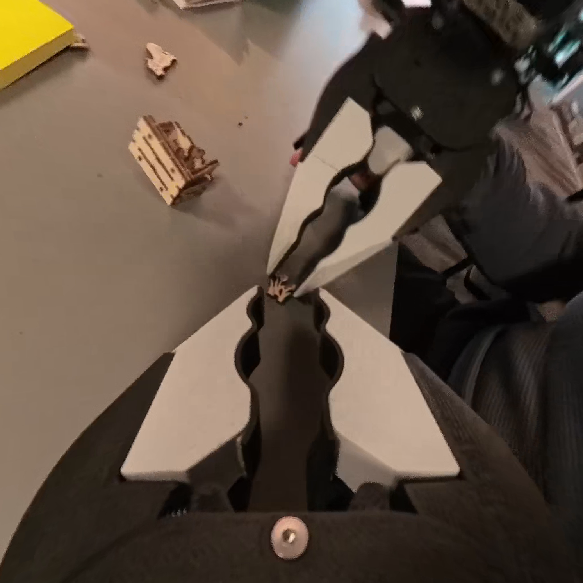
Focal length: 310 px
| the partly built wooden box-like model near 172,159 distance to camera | 6.5 in |
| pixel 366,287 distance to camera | 9.2 in |
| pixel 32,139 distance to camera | 6.5 in |
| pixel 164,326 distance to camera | 6.0 in |
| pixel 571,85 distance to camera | 202.8 in |
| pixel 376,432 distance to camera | 2.7 in |
